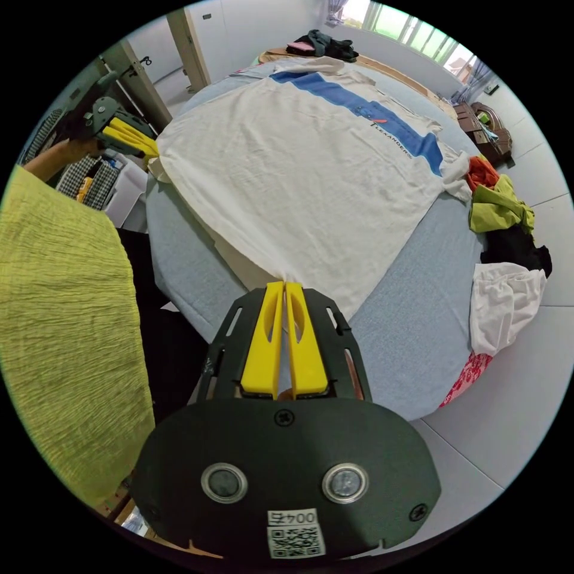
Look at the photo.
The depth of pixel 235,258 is 352 millimeters.
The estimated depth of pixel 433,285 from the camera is 369 millimeters.
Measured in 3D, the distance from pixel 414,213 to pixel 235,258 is 502 millimeters.
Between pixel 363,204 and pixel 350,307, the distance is 259 millimeters.
